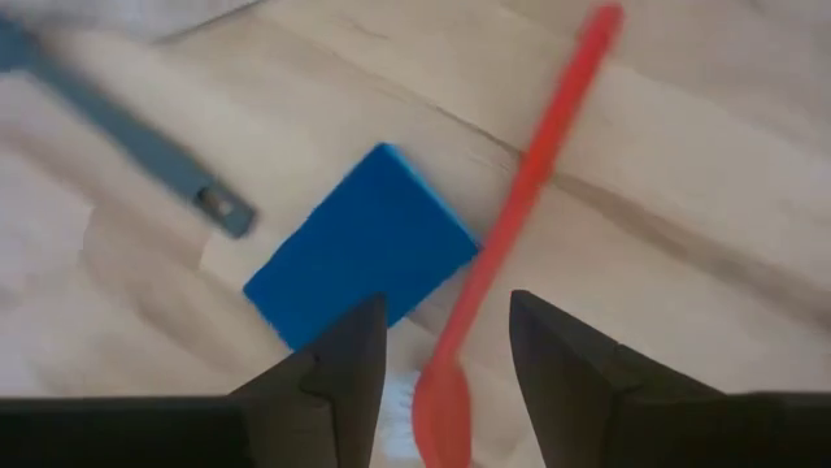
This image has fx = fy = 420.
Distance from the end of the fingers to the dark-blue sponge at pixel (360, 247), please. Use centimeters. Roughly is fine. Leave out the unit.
9

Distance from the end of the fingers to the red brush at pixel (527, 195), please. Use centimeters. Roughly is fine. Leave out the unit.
8

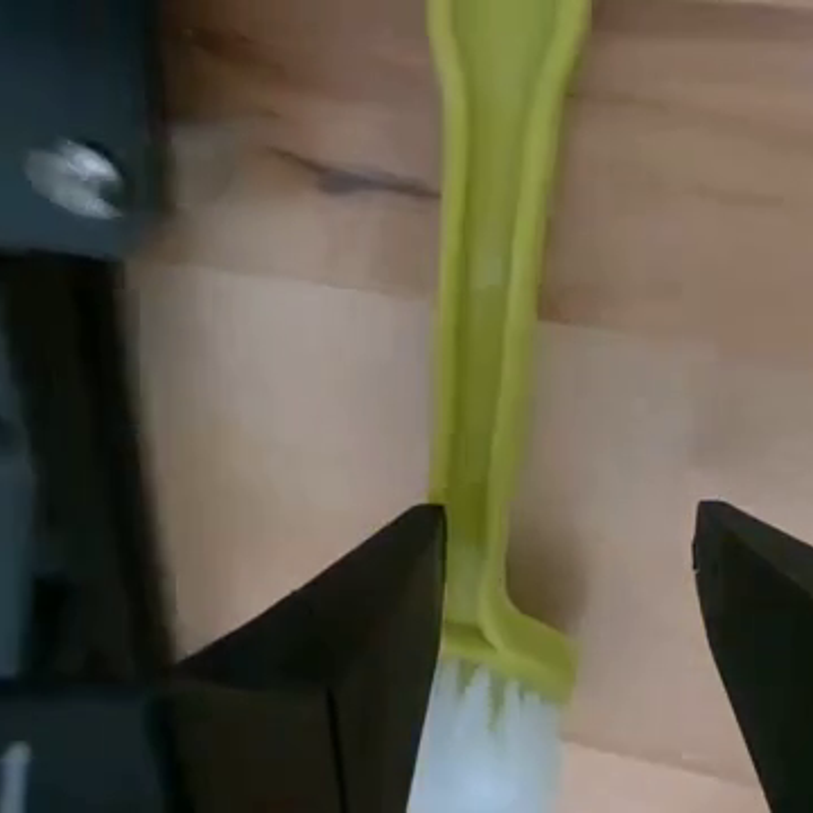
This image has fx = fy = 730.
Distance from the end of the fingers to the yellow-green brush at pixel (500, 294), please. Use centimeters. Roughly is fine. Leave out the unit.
4

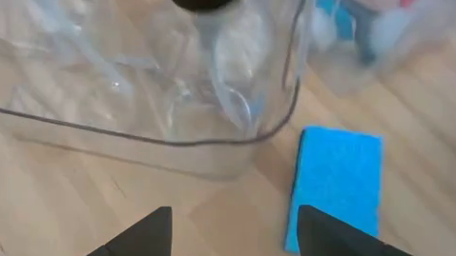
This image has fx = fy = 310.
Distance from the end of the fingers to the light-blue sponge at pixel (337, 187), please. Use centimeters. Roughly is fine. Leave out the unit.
16

